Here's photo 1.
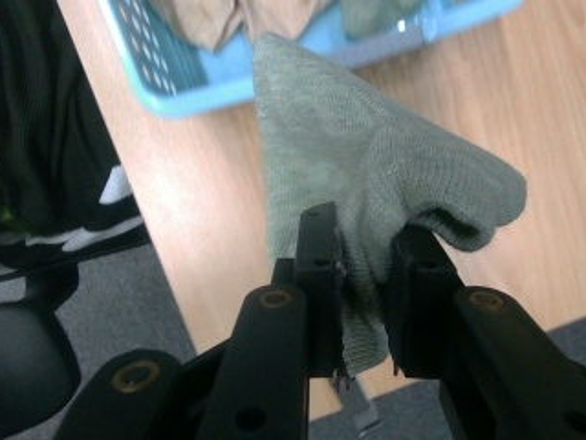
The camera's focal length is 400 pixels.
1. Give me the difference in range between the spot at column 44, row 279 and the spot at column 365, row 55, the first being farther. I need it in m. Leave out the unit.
0.307
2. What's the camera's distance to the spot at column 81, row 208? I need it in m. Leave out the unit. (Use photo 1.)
0.351
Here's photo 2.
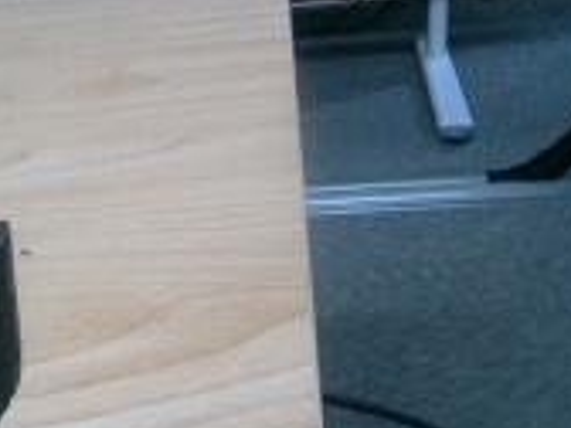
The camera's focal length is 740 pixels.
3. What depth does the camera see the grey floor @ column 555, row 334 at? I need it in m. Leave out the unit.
1.053
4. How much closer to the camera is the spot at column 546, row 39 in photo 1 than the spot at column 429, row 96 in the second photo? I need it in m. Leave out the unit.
1.388
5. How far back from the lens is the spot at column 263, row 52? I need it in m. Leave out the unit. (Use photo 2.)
0.369
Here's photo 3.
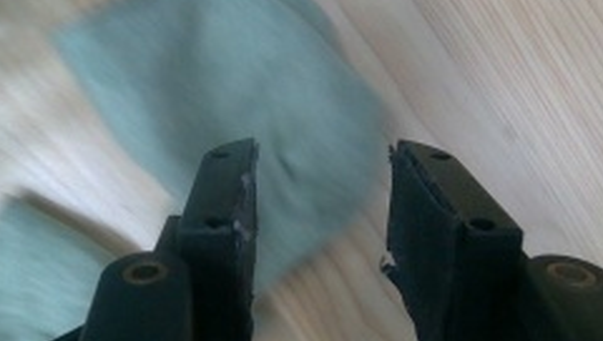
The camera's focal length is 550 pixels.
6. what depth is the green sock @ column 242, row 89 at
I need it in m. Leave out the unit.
0.162
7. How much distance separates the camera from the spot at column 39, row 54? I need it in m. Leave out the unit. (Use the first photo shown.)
0.298
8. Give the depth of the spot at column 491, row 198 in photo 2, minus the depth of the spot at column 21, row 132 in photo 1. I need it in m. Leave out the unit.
1.054
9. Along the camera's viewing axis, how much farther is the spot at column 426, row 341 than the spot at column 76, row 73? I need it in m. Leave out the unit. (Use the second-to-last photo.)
0.689
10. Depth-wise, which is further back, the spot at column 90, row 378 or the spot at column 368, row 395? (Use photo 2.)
spot at column 368, row 395
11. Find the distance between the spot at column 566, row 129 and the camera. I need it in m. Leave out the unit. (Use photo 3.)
0.178
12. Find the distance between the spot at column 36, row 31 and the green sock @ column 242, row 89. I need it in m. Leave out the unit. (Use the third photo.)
0.062
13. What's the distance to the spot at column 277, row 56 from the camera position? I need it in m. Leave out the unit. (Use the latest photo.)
0.164
